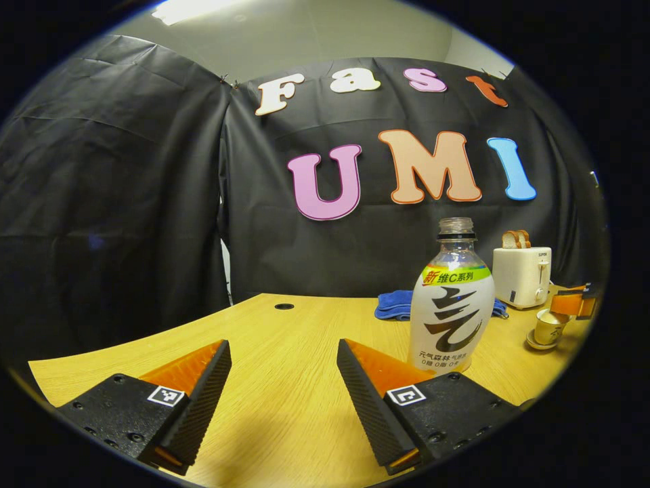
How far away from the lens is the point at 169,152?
0.586 meters

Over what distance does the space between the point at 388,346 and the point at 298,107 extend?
1.080 metres

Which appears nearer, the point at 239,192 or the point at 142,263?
the point at 142,263

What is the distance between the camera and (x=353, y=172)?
76.3cm

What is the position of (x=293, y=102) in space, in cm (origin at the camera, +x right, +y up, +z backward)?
(-11.7, 78.6, -84.5)

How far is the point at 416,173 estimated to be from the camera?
687 millimetres

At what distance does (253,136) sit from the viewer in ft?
2.900

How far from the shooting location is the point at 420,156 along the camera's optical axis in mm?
675

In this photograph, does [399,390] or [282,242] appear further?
[282,242]

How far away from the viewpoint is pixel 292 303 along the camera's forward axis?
0.634 m

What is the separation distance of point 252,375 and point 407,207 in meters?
0.710

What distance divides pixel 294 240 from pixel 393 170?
0.482m

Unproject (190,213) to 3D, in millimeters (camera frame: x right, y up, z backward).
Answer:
(-490, 131, -681)

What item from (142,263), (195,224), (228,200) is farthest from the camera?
(228,200)

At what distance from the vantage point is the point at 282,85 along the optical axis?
0.870m

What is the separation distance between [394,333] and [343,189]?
1.942 feet

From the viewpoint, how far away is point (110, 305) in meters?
0.372

